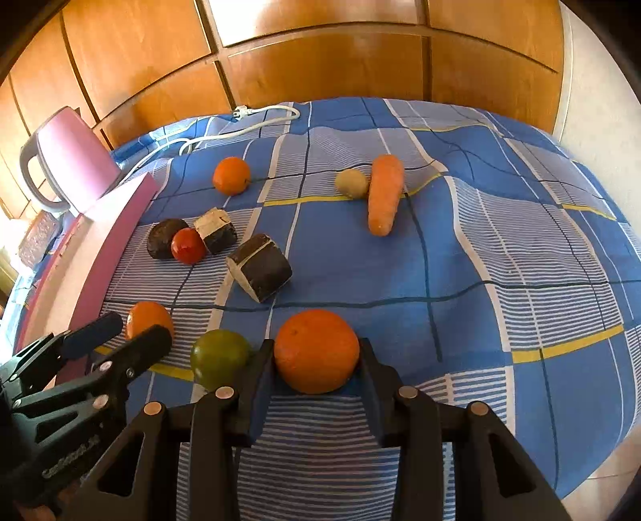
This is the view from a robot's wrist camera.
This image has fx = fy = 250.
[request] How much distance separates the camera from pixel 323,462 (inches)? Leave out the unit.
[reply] 3.3
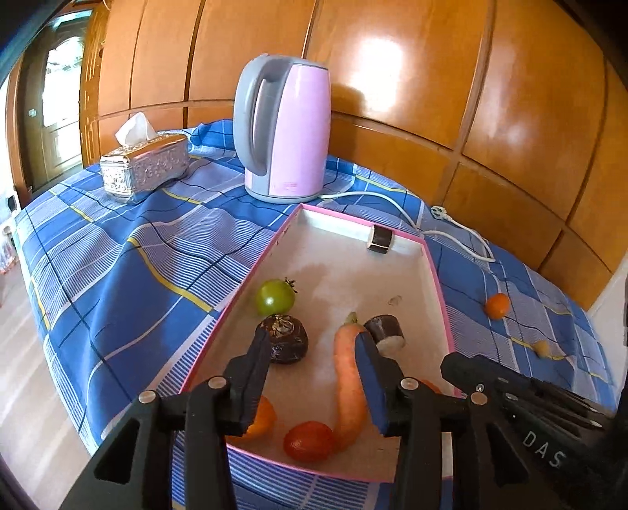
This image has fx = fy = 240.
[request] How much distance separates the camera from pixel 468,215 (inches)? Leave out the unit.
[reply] 18.7
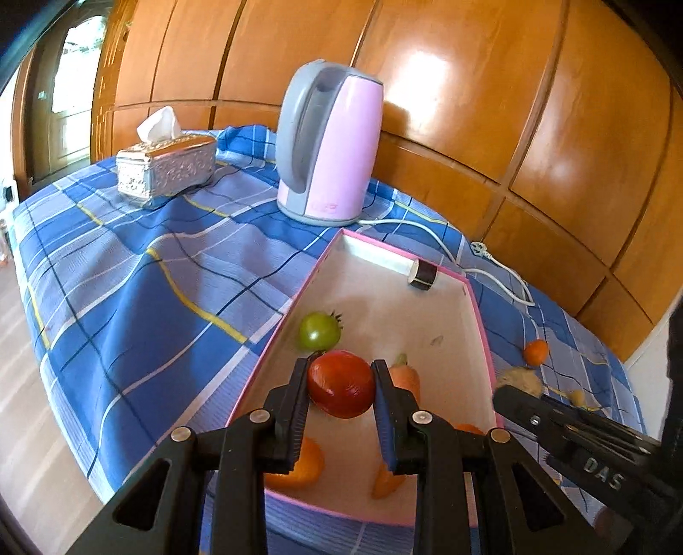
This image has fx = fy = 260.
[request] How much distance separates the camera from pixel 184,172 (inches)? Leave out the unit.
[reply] 13.6
